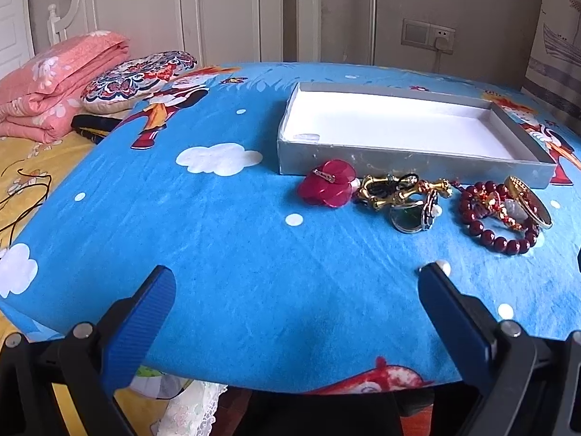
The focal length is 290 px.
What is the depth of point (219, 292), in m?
0.166
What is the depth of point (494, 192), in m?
0.205
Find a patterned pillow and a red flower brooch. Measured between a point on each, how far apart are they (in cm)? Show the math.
Patterned pillow: pixel (132, 79), depth ≈ 65.1 cm
Red flower brooch: pixel (331, 184), depth ≈ 21.6 cm
Gap across the image ≈ 53.6 cm
Depth gap = 65.1 - 21.6 = 43.5 cm
Total distance = √(gap across the image² + depth gap²) = √(53.6² + 43.5²) = 69.0 cm
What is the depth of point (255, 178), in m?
0.260
